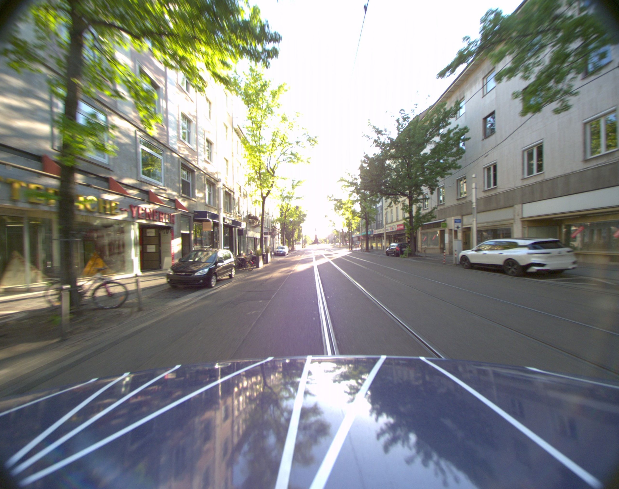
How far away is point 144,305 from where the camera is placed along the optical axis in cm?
630

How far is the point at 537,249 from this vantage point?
8998 millimetres

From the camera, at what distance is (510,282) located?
8982 millimetres

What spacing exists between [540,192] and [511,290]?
419 inches

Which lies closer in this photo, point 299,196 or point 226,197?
point 226,197

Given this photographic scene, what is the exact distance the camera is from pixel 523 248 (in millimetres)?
9449

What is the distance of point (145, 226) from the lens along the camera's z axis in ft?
40.4

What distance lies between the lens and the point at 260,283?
968 centimetres

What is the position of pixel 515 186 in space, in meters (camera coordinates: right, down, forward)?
(14.18, -4.00, 15.08)

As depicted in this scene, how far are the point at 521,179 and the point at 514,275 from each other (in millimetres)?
9138

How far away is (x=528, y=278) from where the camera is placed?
31.8 feet

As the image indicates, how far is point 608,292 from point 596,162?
8.11m

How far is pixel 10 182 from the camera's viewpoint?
21.3 feet

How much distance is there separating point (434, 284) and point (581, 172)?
10959 millimetres

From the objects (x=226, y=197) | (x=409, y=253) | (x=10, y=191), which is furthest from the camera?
(x=226, y=197)

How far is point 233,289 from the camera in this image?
28.6 feet

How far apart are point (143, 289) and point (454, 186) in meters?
25.6

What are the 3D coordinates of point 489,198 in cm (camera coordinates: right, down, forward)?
(1418, -361, 1730)

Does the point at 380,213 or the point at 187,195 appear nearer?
the point at 187,195

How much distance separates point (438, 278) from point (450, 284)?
1258mm

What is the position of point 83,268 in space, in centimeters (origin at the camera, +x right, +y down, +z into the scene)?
(-1445, 154, 1397)

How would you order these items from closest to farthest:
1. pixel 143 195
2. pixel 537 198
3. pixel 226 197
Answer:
1. pixel 143 195
2. pixel 537 198
3. pixel 226 197

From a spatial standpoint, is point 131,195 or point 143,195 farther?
point 143,195
